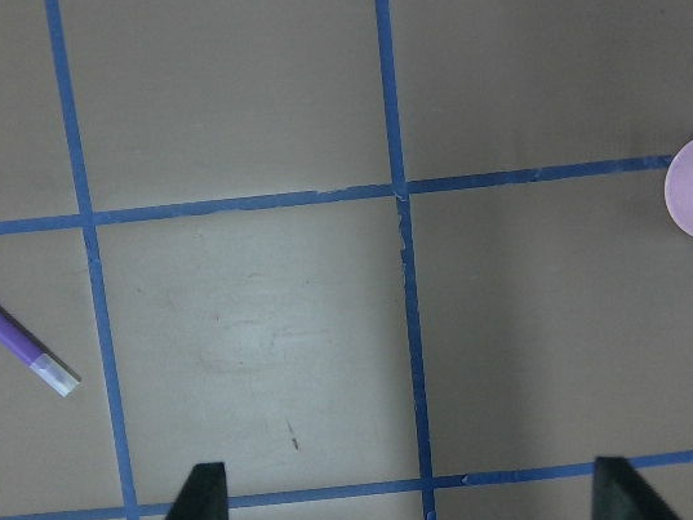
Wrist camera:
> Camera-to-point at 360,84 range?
44.4 centimetres
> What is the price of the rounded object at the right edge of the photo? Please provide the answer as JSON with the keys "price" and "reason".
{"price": null, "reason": "The price cannot be determined from the photo."}
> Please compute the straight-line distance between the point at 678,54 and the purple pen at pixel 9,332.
54.7 centimetres
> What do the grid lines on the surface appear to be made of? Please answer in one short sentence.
The grid lines appear to be made of adhesive tape.
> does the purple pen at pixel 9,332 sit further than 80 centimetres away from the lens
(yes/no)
No
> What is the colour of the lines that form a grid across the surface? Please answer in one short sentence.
The lines are blue.
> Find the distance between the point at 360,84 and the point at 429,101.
5.2 centimetres
